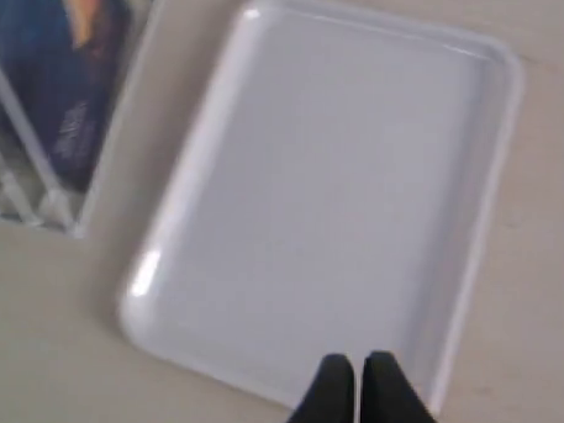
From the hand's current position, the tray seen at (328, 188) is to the left.
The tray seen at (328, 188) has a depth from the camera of 38.6 cm.
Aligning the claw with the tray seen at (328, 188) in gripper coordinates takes 1.8 cm to the left and 3.4 cm down.
